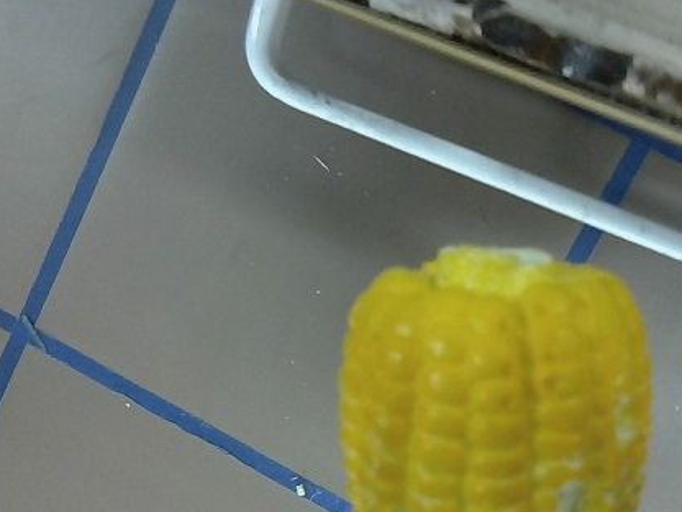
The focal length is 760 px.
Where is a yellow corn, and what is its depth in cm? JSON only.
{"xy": [497, 379], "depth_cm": 10.2}
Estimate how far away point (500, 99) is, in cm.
37.0
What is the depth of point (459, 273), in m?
0.114
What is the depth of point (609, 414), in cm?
10.7
